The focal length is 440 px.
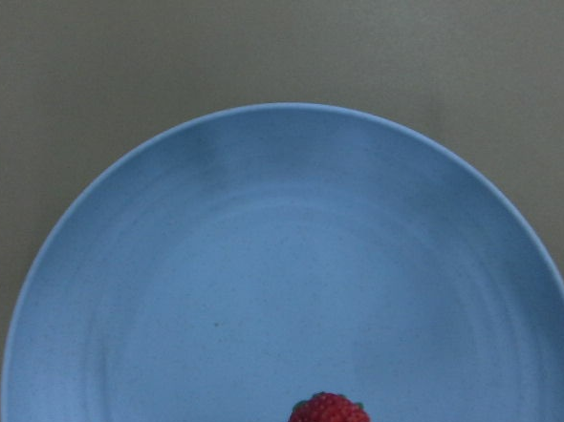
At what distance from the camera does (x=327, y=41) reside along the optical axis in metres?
0.213

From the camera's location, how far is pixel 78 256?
18.9 centimetres

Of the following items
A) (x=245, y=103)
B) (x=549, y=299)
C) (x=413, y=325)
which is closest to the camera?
(x=549, y=299)

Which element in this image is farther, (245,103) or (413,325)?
(245,103)

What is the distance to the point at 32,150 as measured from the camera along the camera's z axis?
0.720ft

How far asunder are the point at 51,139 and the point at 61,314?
0.285 ft

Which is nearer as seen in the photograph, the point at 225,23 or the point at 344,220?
the point at 344,220

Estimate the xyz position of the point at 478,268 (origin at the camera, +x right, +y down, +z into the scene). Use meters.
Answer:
(0.083, 0.025, 0.186)

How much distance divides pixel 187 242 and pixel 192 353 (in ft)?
0.162

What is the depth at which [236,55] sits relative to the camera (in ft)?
0.710

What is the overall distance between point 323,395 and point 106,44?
19.3 cm

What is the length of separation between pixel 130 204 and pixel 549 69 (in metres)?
0.200

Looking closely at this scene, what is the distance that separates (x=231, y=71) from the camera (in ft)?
0.708

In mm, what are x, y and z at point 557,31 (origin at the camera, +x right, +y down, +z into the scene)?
(130, -84, 204)

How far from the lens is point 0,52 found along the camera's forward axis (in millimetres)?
228

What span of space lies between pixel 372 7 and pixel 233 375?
0.185 meters

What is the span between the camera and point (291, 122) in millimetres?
187

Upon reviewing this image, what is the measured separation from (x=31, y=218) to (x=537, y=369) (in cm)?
23.4

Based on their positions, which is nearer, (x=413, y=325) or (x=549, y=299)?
(x=549, y=299)

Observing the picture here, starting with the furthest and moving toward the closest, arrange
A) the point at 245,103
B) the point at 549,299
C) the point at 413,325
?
the point at 245,103
the point at 413,325
the point at 549,299

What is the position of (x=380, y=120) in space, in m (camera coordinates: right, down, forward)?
(0.040, -0.037, 0.179)

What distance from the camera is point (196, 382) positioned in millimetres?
197

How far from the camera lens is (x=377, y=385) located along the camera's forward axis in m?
0.190
